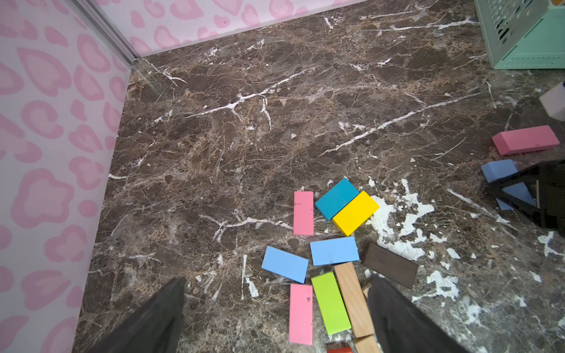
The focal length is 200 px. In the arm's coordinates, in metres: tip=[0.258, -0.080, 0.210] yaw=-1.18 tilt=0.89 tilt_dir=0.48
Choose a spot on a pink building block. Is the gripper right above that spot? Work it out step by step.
Pink building block: at (303, 228)
Going straight down, the gripper lands at: (291, 275)
Gap right in the image ≈ 0.019 m
Gap up in the image ≈ 0.056 m
Image right, in the arm's axes = (cos(yaw), sin(yaw)) = (cos(-1.18), sin(-1.18)) = (0.381, -0.925)
Image up, in the arm's axes = (-sin(yaw), cos(yaw)) = (0.925, 0.381)
Move = gap right · image right + gap up · image up = 0.019 · (0.381, -0.925) + 0.056 · (0.925, 0.381) = (0.059, 0.004) m
Goal = tip + move = (0.258, -0.080) + (0.059, 0.004) = (0.317, -0.076) m
Distance to move = √(0.059² + 0.004²) = 0.059 m
Lined up (within 0.02 m)? 0.059 ≥ 0.02, so no
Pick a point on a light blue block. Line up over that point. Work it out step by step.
Light blue block: at (336, 250)
Going straight down, the gripper lands at: (291, 275)
Gap right in the image ≈ 0.061 m
Gap up in the image ≈ 0.028 m
Image right, in the arm's axes = (cos(yaw), sin(yaw)) = (cos(-1.18), sin(-1.18)) = (0.381, -0.925)
Image up, in the arm's axes = (-sin(yaw), cos(yaw)) = (0.925, 0.381)
Move = gap right · image right + gap up · image up = 0.061 · (0.381, -0.925) + 0.028 · (0.925, 0.381) = (0.049, -0.046) m
Goal = tip + move = (0.258, -0.080) + (0.049, -0.046) = (0.307, -0.126) m
Distance to move = √(0.049² + (-0.046)²) = 0.067 m
Lined up before the move (within 0.02 m)? 0.067 ≥ 0.02, so no
